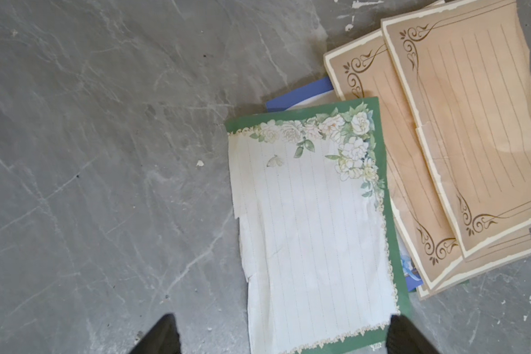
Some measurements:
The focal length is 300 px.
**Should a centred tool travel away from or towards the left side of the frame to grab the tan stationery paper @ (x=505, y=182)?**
Away from.

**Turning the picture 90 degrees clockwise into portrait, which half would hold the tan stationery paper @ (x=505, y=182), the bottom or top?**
Bottom.

